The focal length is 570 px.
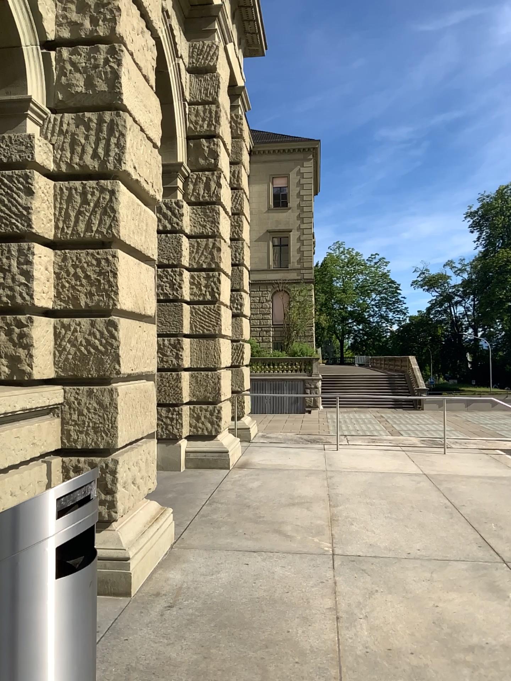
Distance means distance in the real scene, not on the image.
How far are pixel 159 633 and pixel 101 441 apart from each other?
4.46 ft

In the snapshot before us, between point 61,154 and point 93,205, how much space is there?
1.45 ft

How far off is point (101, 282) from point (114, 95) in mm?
1399

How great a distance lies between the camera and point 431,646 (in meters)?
3.19

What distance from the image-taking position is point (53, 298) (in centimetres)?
412

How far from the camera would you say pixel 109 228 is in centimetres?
420

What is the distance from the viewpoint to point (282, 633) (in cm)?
334

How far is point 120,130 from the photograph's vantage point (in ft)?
13.8

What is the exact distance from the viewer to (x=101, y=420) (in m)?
4.10

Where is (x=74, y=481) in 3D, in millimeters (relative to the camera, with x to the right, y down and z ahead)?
(-699, 577, 2201)

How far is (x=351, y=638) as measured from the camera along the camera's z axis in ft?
10.8

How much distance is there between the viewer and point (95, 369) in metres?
4.17

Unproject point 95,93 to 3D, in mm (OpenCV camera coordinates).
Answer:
(-1185, -1794, 4234)

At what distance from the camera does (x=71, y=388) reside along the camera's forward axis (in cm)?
412

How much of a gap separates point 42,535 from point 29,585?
0.46 ft

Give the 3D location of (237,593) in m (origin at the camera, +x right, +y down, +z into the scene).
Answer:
(-0.12, 1.76, 3.83)
